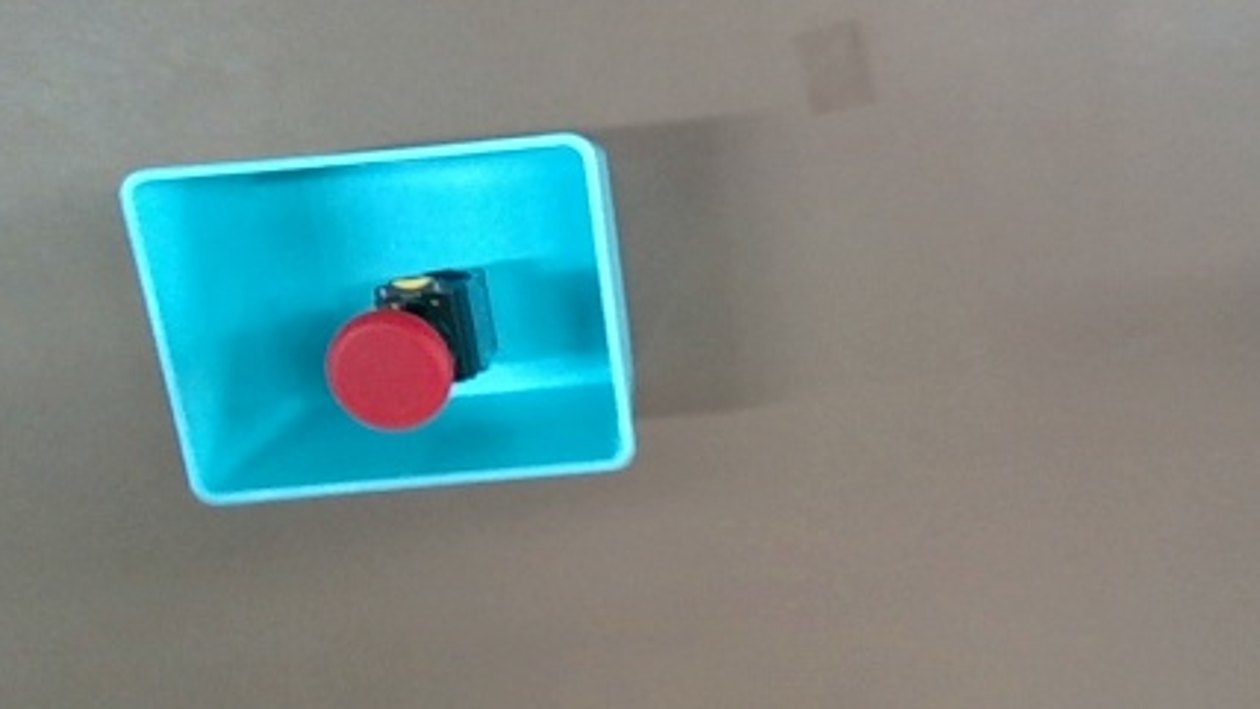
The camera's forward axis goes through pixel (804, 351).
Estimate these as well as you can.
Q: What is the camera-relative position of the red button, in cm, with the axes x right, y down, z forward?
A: (-12.9, 0.5, 35.7)
